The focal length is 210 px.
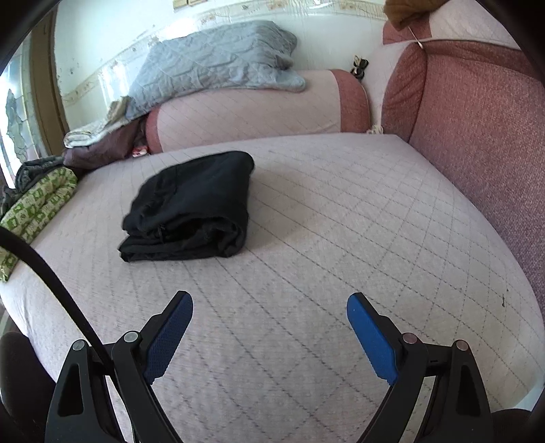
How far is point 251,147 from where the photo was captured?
1.652 ft

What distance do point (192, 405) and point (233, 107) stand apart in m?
0.70

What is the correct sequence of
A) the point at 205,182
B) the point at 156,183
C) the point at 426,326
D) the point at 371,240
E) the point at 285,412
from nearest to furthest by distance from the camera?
the point at 285,412 < the point at 426,326 < the point at 371,240 < the point at 205,182 < the point at 156,183

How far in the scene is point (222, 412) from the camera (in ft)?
0.36

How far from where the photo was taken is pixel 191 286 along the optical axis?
20.5 cm

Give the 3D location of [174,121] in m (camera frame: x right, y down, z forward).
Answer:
(-0.338, -0.402, 0.610)

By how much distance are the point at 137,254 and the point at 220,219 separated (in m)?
0.13

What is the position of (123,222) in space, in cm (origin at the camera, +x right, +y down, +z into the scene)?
(-20.7, -1.8, 24.4)

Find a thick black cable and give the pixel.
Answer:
[51, 279]

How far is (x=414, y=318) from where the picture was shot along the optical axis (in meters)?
0.14

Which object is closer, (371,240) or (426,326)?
(426,326)

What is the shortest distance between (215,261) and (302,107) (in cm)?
54.3

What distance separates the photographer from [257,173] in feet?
1.25

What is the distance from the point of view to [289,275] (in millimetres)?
199

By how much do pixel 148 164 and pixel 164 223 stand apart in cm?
48.2

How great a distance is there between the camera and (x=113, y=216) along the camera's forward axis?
34.4 cm

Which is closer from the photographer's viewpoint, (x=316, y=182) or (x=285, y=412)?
(x=285, y=412)

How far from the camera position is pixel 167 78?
51.4cm
